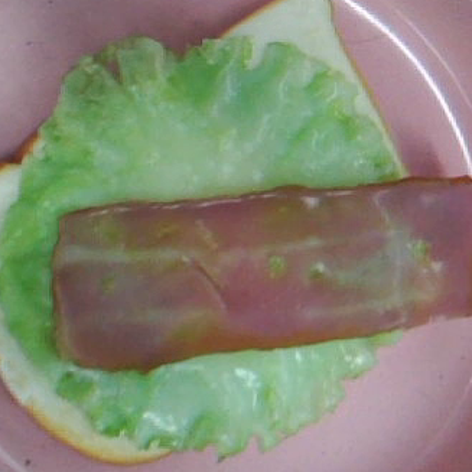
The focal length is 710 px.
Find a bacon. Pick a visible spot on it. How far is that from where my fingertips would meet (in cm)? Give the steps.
Where the fingertips would meet: pixel (214, 388), depth ≈ 12.1 cm
Bacon: pixel (283, 267), depth ≈ 19.3 cm
Forward = object depth - fingertip depth = 19.3 - 12.1 = 7.2 cm
Right of the fingertips ≈ 1.9 cm
Down from the fingertips ≈ -1.4 cm
Straight-line distance = √(forward² + right² + down²) = √(7.2² + 1.9² + (-1.4)²) = 7.6 cm
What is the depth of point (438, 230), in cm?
20.2
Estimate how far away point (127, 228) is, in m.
0.185
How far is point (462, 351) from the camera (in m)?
0.227
